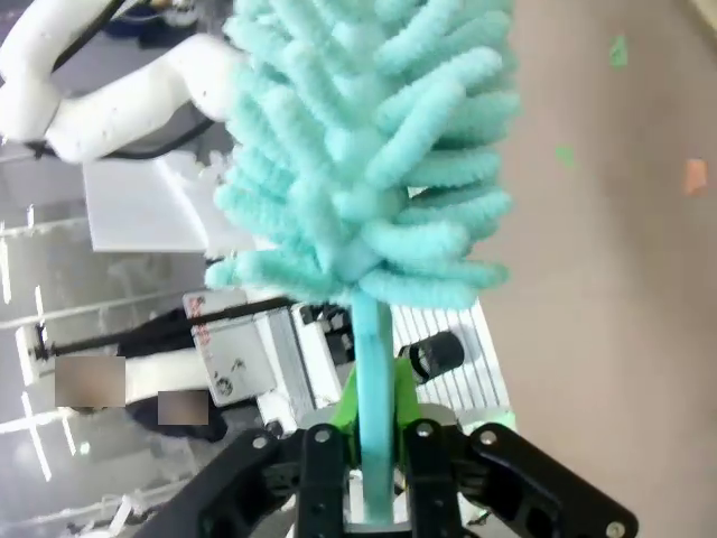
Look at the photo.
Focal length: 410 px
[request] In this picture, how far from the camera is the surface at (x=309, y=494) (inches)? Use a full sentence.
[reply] Seen from the camera, the surface at (x=309, y=494) lies at a depth of 3.2 in.
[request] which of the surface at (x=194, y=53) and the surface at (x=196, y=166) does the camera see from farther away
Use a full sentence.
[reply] Seen from the camera, of the surface at (x=194, y=53) and the surface at (x=196, y=166) the further one is the surface at (x=196, y=166).
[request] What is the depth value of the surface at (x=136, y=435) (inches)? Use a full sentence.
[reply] In camera coordinates, the surface at (x=136, y=435) has a depth of 82.8 in.
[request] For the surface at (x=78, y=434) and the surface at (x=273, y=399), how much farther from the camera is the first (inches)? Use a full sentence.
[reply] Relative to the surface at (x=273, y=399), the surface at (x=78, y=434) is further back by 26.2 in.
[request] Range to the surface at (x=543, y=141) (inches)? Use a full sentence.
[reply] Along the camera's viewing axis, the surface at (x=543, y=141) is 15.8 in out.
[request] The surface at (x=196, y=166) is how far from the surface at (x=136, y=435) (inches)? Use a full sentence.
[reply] The vector from the surface at (x=136, y=435) to the surface at (x=196, y=166) has a length of 74.0 in.
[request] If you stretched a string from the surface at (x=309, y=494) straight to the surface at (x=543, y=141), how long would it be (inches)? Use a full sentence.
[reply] The distance of the surface at (x=309, y=494) from the surface at (x=543, y=141) is about 17.1 in.
